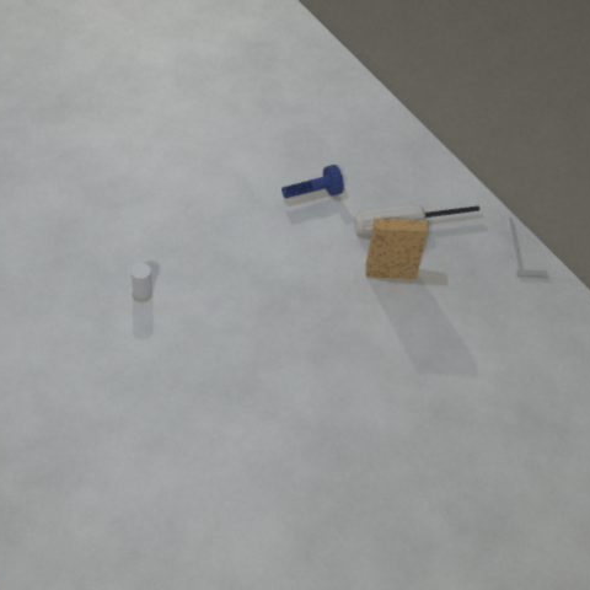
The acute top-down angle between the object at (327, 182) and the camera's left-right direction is 23 degrees.
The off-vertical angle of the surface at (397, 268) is 0 degrees.
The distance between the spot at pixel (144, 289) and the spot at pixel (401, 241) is 223 millimetres.
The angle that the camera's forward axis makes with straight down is 39 degrees.
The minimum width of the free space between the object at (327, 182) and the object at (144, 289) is 157 millimetres.
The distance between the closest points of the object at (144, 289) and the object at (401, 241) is 189 millimetres.
